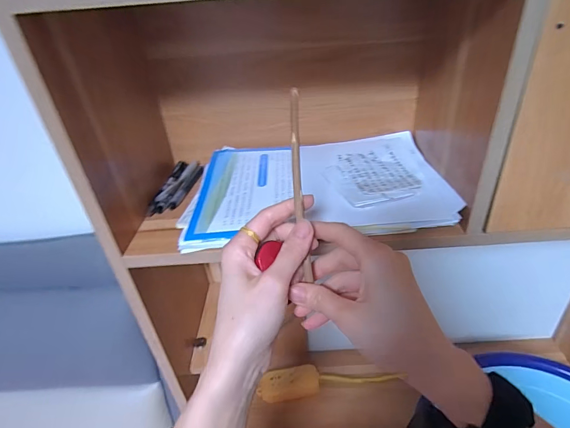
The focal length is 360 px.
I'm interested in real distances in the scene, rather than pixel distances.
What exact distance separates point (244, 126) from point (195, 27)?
0.15m

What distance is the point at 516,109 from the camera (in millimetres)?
297

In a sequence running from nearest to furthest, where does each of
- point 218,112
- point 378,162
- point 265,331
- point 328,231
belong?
point 265,331
point 328,231
point 378,162
point 218,112

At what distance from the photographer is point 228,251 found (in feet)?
0.91

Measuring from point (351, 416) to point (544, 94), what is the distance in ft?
2.19

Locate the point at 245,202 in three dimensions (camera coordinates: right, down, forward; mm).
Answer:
(-47, -14, 438)

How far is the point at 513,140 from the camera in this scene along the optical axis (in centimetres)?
31.3

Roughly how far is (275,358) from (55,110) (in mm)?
682

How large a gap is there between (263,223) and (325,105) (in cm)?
32.1

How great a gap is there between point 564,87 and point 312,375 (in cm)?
70.5

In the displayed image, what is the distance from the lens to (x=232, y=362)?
24.3 cm

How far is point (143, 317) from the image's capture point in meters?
0.45

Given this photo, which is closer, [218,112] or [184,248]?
[184,248]

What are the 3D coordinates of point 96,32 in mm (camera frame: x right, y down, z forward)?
(-191, -184, 374)

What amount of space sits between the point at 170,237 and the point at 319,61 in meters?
0.32

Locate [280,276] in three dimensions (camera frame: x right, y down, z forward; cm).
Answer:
(-0.3, 4.5, 26.1)

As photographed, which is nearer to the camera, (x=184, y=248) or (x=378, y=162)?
(x=184, y=248)

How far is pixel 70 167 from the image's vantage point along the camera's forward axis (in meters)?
0.34

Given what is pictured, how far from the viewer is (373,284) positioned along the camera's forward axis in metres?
0.25

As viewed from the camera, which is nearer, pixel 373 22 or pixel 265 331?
pixel 265 331

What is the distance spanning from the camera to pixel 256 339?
24.7 cm

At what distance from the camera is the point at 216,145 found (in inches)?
22.03

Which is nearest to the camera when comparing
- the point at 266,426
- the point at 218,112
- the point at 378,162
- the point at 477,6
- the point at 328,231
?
the point at 328,231
